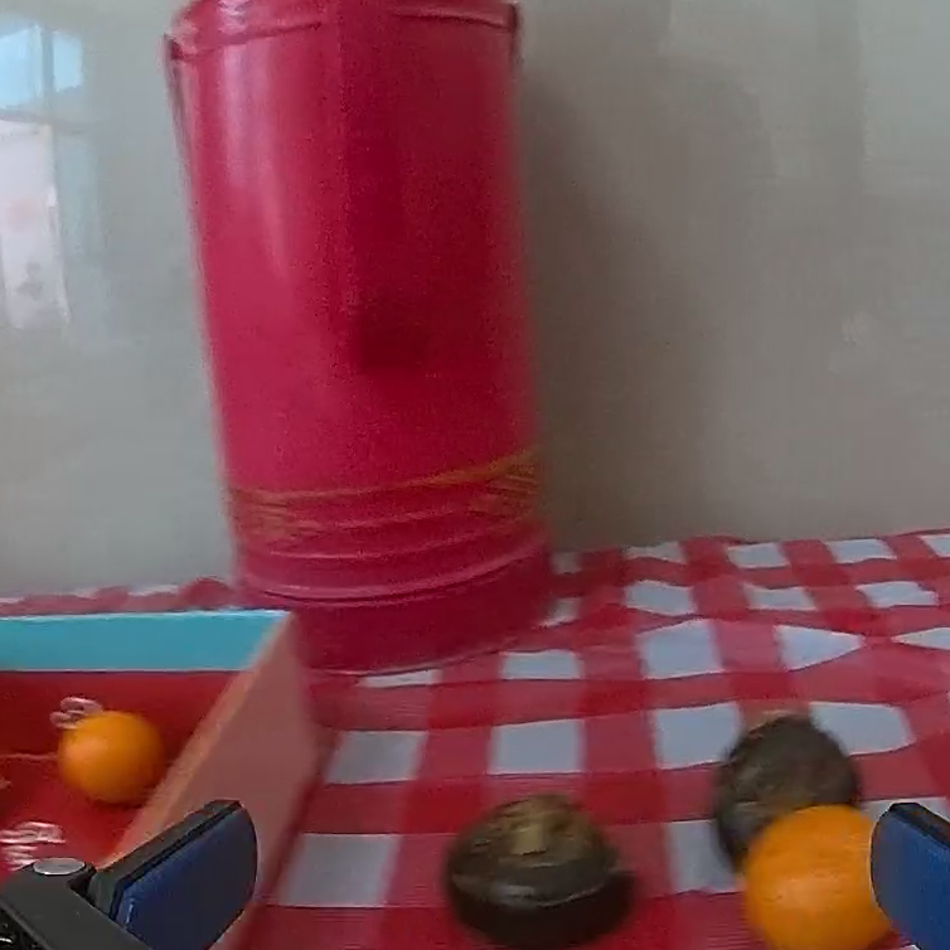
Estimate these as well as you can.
1. Looking from the camera, on which side of the dark brown fruit at (539, 869) would you fail to find the tall red thermos, right or left?
right
2. If the tall red thermos is towed to the left on screen, is it being pulled toward the orange at (814, 882)?
no
3. Flicking between left and right images of a stereo camera here, which would appear to jump less: the orange at (814, 882) or the tall red thermos?
the tall red thermos
4. If the length of the dark brown fruit at (539, 869) is found by multiplying the length of the tall red thermos by some factor, would a factor bigger than 1 be wrong?
yes
5. If this photo were flipped upside down, would the orange at (814, 882) appear above the tall red thermos?
yes
6. Is a small cleared corner of the counter enough for the tall red thermos if it's enough for the dark brown fruit at (539, 869)?
no
